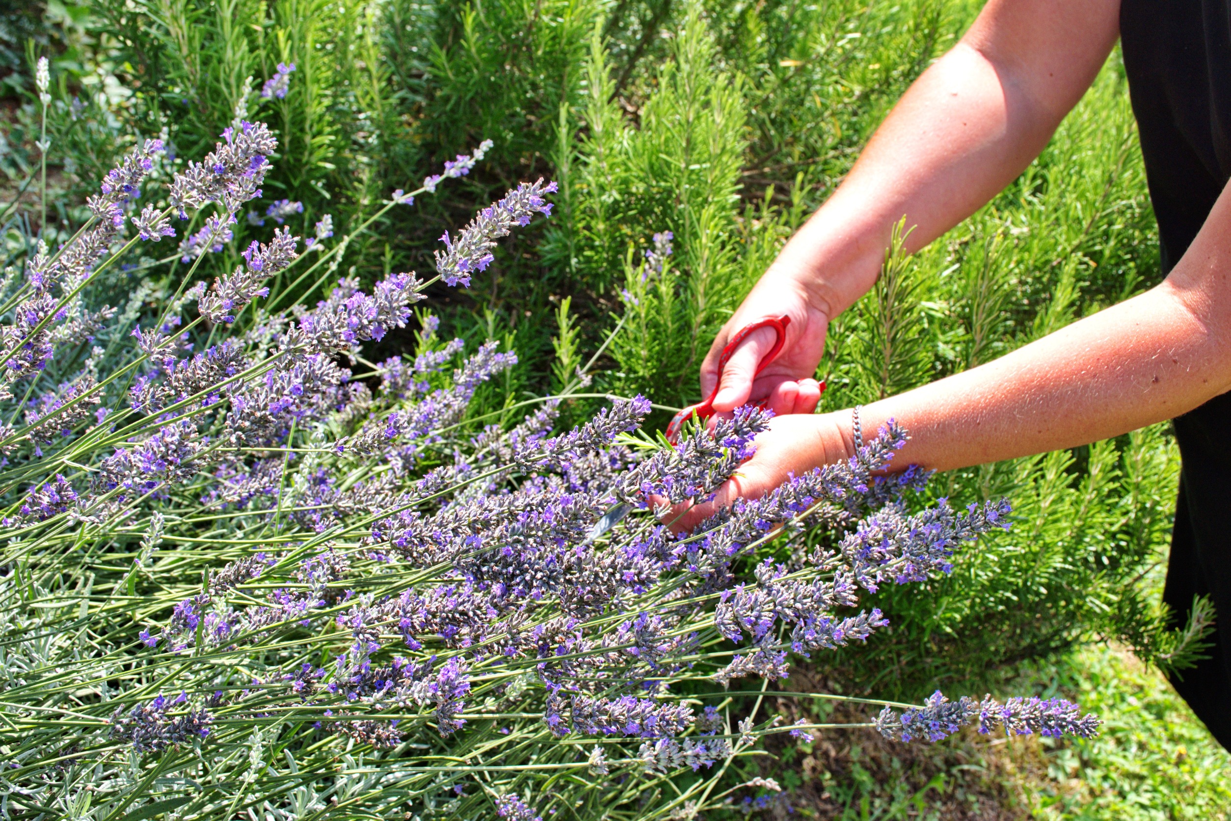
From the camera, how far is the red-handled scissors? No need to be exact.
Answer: 73 cm
